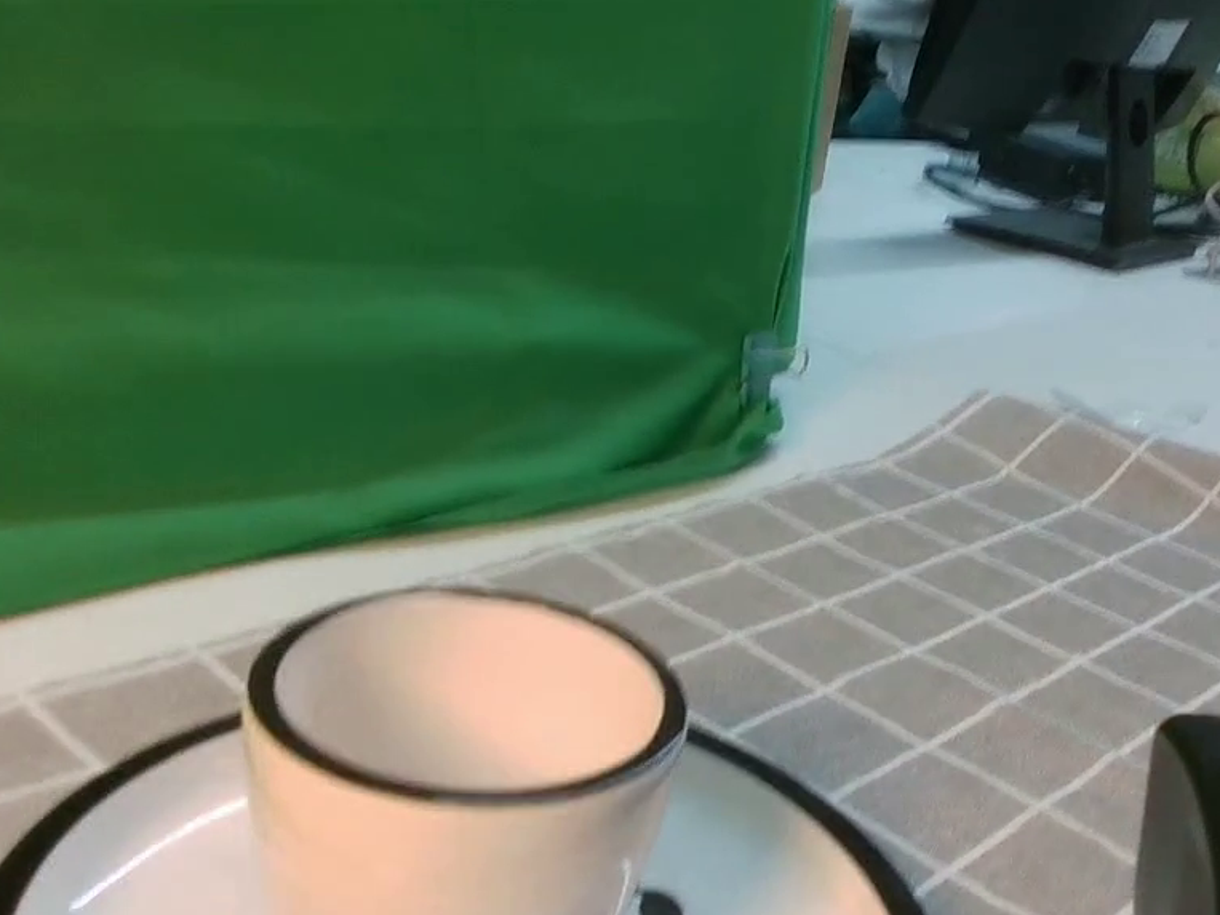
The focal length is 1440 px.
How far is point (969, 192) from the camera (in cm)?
150.1
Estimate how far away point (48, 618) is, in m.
0.412
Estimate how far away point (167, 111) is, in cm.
41.1
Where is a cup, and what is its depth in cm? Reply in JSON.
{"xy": [462, 722], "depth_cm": 27.5}
